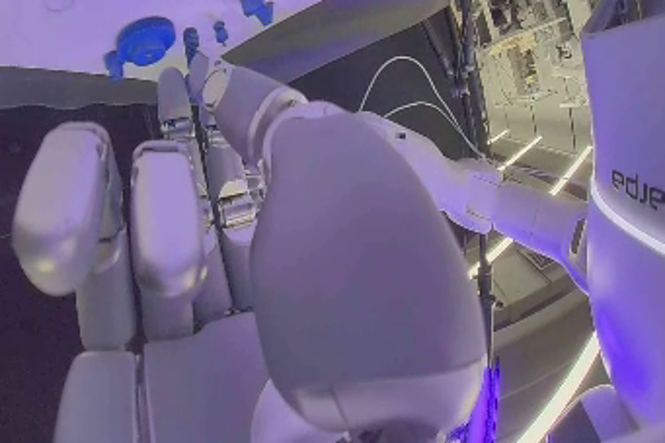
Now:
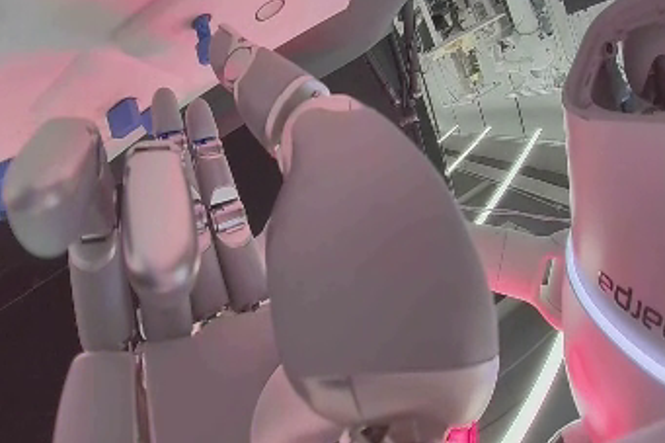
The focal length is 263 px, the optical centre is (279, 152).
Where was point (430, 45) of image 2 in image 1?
[486, 39]
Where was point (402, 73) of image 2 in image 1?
[457, 46]
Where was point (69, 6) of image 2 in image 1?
out of view
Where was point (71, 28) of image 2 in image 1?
out of view
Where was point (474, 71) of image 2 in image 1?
[530, 73]
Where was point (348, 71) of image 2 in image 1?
[407, 35]
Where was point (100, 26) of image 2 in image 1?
out of view
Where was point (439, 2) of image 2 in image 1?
out of view
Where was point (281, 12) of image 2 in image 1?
out of view
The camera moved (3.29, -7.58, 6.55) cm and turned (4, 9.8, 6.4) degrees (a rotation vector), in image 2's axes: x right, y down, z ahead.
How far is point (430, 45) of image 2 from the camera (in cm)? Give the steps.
Same point in image 1: (486, 39)
Lens distortion: too large to triangulate
Depth ~ 278.0 cm
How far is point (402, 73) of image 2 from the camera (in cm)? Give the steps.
Same point in image 1: (457, 46)
Lens distortion: too large to triangulate
Depth ~ 69.7 cm
